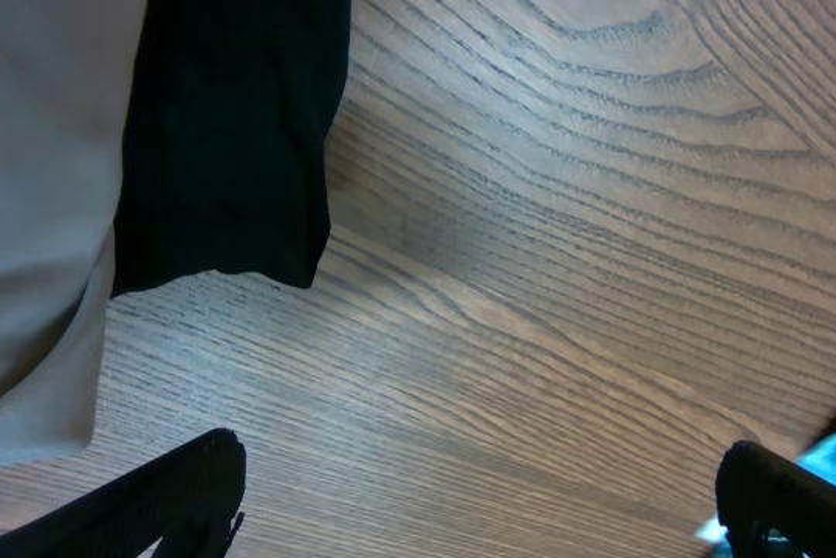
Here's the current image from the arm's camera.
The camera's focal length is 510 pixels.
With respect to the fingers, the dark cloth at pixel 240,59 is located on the left.
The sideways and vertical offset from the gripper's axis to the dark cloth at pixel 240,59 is 4.9 cm left and 6.8 cm up.
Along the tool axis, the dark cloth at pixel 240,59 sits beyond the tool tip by 4.0 cm.
